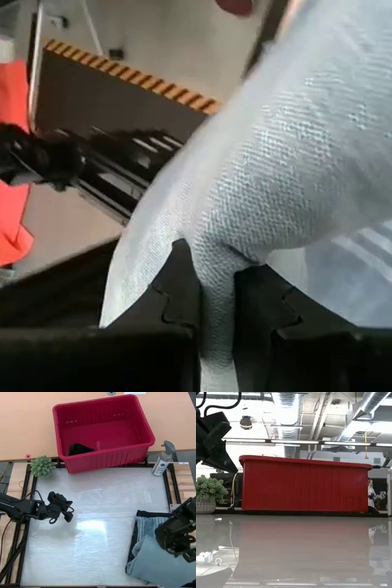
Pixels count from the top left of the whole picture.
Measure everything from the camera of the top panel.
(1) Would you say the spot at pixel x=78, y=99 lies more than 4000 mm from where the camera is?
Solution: No
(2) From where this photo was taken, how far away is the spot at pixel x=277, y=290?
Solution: Approx. 74 mm
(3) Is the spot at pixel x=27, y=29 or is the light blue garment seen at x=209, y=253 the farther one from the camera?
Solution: The spot at pixel x=27, y=29
